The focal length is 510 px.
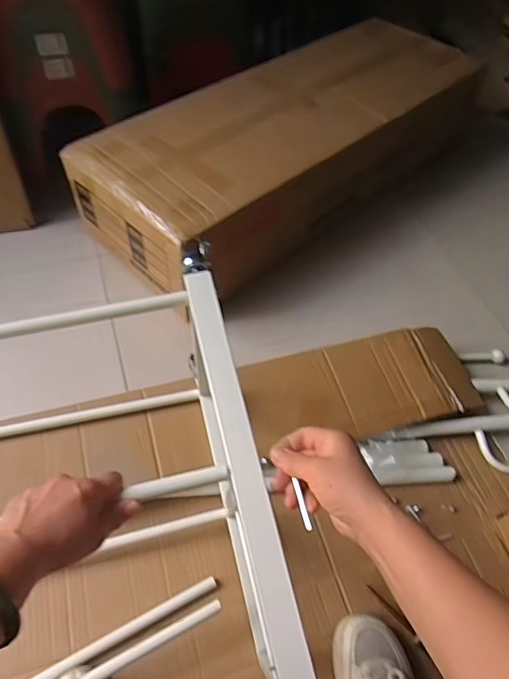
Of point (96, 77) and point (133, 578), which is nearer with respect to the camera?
point (133, 578)

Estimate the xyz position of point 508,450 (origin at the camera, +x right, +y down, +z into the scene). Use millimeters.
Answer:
(504, 221, 1017)

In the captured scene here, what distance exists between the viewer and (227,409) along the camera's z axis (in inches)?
20.42

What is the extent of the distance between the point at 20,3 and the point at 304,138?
2.087 ft

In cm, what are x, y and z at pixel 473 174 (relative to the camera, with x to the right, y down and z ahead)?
(60.5, -45.5, 141.4)

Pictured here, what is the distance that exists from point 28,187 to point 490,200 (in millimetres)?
1184

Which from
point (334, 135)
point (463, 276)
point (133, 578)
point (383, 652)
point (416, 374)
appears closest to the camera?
point (383, 652)

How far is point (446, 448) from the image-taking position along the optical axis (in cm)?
92.4

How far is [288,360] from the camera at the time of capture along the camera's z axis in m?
0.913

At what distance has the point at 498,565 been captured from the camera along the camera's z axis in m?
0.815

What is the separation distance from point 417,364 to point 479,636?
0.629 meters

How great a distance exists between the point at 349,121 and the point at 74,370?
0.796m

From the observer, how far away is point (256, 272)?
1189 millimetres

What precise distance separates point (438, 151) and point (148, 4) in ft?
2.896

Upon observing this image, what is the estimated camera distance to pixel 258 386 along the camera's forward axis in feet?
2.821

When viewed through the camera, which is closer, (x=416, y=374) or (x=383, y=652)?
(x=383, y=652)

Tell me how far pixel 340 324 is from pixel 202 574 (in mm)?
724

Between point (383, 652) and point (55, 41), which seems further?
point (55, 41)

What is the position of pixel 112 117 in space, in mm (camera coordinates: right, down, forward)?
(-346, -542, 1251)

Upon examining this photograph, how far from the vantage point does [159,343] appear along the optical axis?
1032 millimetres

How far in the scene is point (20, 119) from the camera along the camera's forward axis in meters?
1.171

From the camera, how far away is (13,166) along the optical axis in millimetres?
1152

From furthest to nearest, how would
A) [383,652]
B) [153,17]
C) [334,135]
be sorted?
1. [153,17]
2. [334,135]
3. [383,652]
